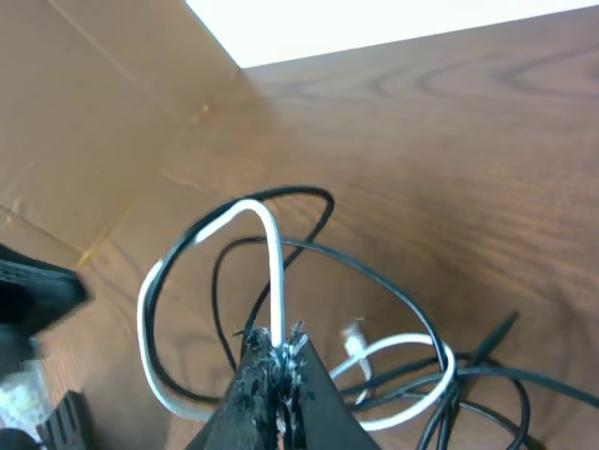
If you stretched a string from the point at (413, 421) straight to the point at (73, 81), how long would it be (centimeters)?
~93.9 cm
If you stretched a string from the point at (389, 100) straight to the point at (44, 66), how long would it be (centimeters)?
~68.0 cm
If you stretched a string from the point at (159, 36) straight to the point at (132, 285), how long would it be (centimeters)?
~56.9 cm
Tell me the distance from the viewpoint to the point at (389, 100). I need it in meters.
~0.576 m
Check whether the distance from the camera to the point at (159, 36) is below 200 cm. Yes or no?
yes
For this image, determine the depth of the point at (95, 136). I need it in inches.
~33.8 in
